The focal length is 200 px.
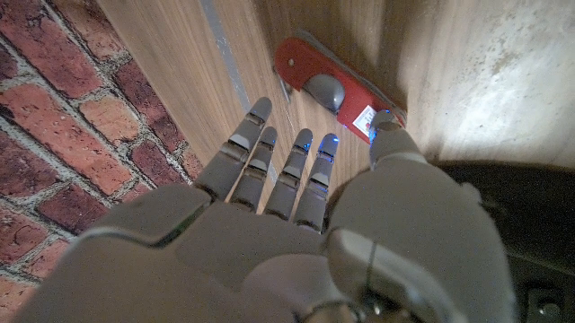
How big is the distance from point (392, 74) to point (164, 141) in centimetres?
46.2

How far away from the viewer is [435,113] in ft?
0.48

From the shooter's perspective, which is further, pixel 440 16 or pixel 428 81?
pixel 428 81

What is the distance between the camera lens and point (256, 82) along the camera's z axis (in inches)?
8.78

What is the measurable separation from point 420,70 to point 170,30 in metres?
0.28

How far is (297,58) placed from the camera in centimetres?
14.7

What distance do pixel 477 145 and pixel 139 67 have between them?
48.4cm

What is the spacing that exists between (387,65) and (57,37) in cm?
44.9

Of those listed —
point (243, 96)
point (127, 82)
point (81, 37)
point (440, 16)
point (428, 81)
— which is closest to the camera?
point (440, 16)

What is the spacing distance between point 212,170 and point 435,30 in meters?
0.15

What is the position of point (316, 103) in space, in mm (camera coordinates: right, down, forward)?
(26, -59, 197)

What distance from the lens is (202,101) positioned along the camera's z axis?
0.31 metres

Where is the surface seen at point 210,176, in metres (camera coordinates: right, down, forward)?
(-0.038, 0.003, 0.094)

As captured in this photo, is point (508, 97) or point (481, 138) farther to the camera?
point (481, 138)

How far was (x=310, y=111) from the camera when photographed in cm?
20.7

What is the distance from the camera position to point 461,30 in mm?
113

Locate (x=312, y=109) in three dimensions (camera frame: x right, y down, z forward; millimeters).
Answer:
(22, -56, 205)

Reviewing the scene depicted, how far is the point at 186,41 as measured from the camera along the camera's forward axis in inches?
9.56

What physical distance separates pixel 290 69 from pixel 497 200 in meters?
0.18

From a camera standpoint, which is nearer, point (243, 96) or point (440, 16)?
point (440, 16)

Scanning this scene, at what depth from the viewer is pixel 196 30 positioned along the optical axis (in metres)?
0.22

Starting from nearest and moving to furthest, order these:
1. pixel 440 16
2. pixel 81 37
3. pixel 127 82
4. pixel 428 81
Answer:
1. pixel 440 16
2. pixel 428 81
3. pixel 81 37
4. pixel 127 82

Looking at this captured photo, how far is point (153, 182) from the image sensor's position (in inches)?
17.43
